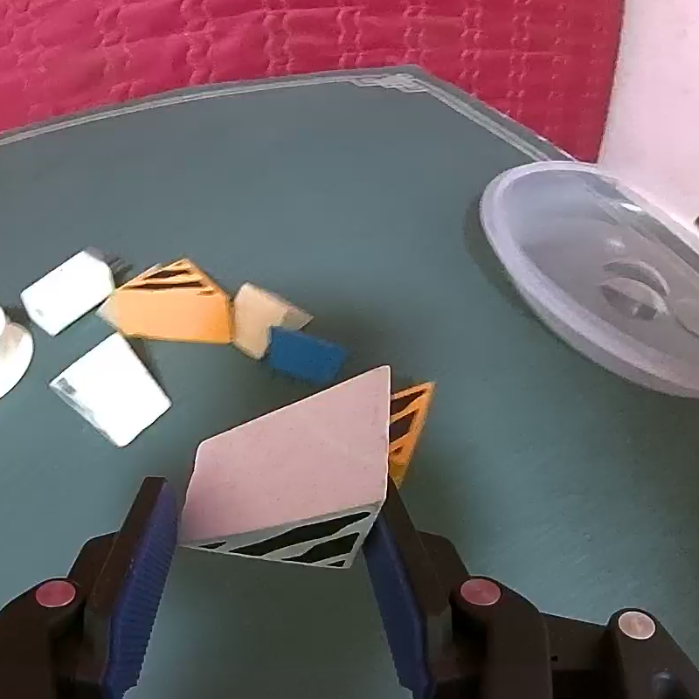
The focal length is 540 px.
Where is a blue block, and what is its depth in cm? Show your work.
Location: (314, 360)
Edges: (269, 344), (340, 369)
Apparent size = √((340 − 269)² + (369 − 344)²) = 75 px
Real size ≈ 3.4 cm
Distance = focal length × real size ÷ apparent size = 540 × 3.4 ÷ 75 = 24.5 cm
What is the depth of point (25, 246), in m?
0.340
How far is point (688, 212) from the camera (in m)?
0.746
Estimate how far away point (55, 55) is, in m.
0.506
